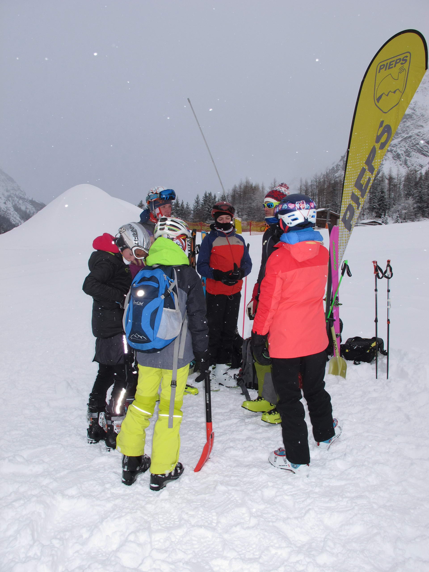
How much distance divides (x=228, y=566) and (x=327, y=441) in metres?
1.38

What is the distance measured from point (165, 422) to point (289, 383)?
103cm

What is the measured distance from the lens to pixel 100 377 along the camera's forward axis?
2.94 meters

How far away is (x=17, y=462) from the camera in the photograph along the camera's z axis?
2.62 m

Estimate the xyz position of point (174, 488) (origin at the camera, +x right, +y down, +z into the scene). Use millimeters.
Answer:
(-303, 1541, 2422)

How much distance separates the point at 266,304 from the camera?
98.8 inches

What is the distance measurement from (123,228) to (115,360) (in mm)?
1182

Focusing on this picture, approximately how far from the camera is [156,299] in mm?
2271

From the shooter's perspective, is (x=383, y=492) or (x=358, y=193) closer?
(x=383, y=492)

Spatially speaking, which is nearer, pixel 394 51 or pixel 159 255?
pixel 159 255

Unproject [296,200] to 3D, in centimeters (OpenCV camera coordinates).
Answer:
(64, -67, 249)

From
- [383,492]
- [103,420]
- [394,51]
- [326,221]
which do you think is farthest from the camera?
[326,221]

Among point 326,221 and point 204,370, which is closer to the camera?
point 204,370

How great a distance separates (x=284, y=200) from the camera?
253cm

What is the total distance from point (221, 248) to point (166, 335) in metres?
1.97

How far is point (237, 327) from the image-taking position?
5914 mm

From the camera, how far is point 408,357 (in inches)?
160

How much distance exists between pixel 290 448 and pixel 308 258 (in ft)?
5.01

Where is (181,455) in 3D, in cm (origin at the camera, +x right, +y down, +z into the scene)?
(-29, 151, 284)

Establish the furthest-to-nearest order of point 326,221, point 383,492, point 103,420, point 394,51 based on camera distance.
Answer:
point 326,221, point 394,51, point 103,420, point 383,492

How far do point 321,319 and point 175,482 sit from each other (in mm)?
1744

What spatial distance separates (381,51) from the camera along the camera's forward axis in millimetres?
3811

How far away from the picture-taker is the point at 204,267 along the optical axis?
13.3ft
